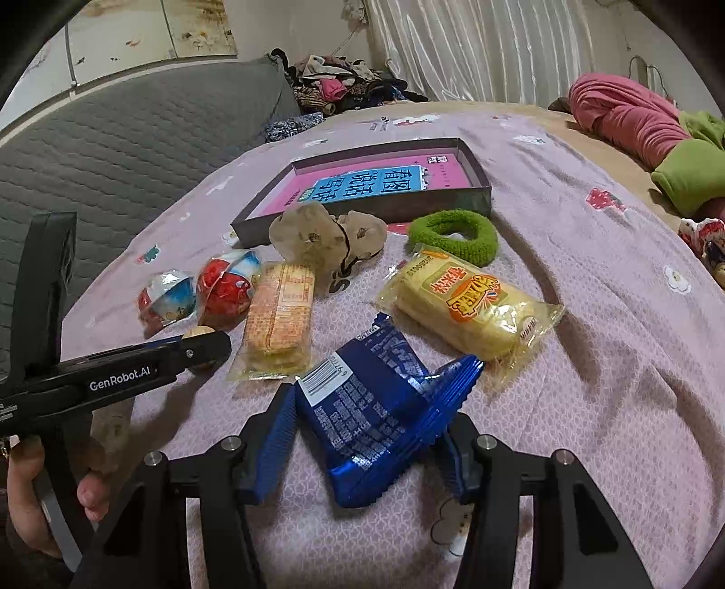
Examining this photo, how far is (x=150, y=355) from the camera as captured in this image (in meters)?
0.10

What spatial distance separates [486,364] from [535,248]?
0.10 metres

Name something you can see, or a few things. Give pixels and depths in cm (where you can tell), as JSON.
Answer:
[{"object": "walnut", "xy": [197, 332]}, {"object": "green hair tie", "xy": [453, 236]}, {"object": "yellow snack pack", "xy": [467, 308], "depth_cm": 12.8}, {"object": "blue foil snack packet", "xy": [363, 390], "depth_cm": 10.0}]

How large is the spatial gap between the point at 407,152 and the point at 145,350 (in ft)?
1.50

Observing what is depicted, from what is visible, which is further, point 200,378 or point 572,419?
point 200,378

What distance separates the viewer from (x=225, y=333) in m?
0.18

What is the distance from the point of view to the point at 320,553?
0.08m

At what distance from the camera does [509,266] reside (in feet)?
0.57

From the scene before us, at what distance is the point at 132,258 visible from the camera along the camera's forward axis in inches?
15.79

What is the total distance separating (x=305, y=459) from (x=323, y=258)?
0.13 m

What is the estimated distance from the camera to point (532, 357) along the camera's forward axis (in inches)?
5.00

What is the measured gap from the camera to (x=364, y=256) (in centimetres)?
20.2

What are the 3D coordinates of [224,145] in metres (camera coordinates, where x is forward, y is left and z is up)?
(0.857, 0.536, 0.680)

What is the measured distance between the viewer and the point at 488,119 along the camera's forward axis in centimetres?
57.7

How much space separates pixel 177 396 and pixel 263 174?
1.741ft

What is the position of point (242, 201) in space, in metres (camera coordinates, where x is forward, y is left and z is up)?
(0.440, 0.212, 0.208)

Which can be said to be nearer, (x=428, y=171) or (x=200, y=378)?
(x=200, y=378)

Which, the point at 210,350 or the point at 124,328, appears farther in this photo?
the point at 124,328
